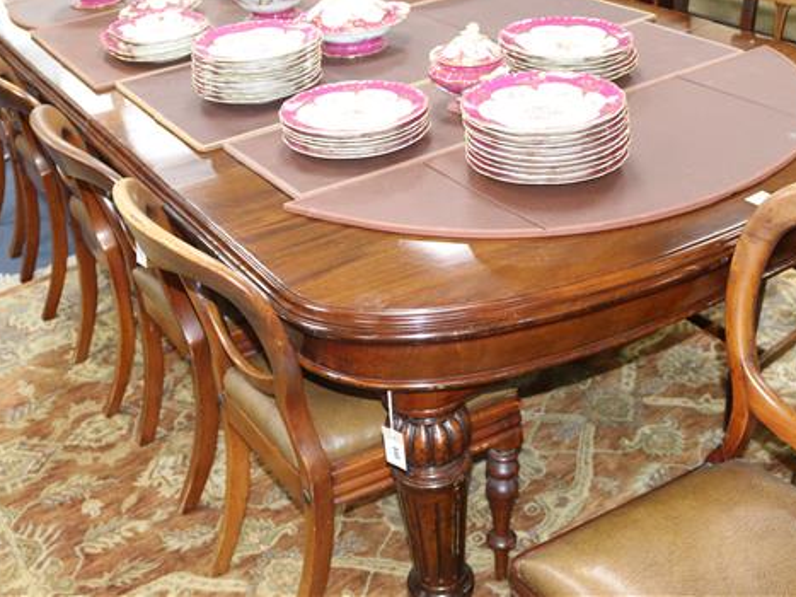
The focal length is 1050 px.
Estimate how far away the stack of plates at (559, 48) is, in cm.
187.9
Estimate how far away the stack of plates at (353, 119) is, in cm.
170.8
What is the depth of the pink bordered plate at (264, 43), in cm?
201.6
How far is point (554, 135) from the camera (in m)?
1.529
